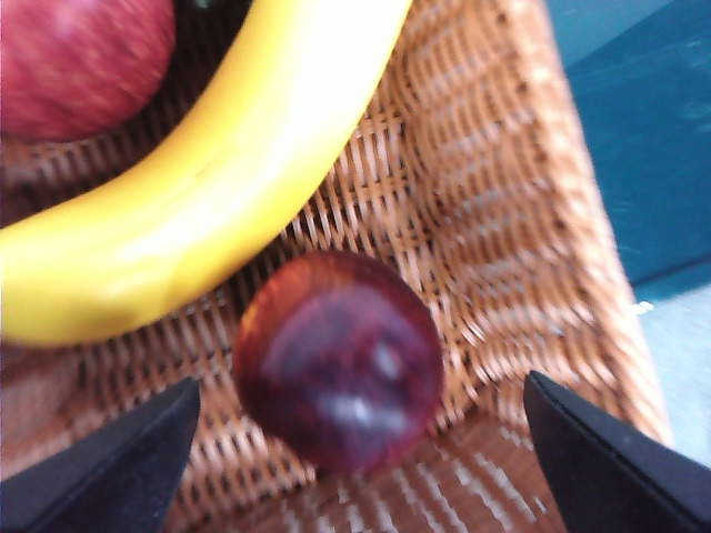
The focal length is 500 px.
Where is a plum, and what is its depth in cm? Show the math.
Location: (339, 361)
Opposite edges: (252, 300), (429, 421)
Apparent size = √((429 - 252)² + (421 - 300)²) = 214 px
Actual size ≈ 5.6 cm
Depth = focal length · actual size / apparent size = 500 · 5.6 / 214 = 13.1 cm
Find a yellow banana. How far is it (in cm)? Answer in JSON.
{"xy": [211, 189], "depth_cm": 13.6}
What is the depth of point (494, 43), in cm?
14.9
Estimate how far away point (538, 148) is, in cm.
14.6
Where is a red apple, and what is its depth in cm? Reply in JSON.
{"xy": [77, 61], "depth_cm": 11.6}
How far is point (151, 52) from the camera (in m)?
0.13
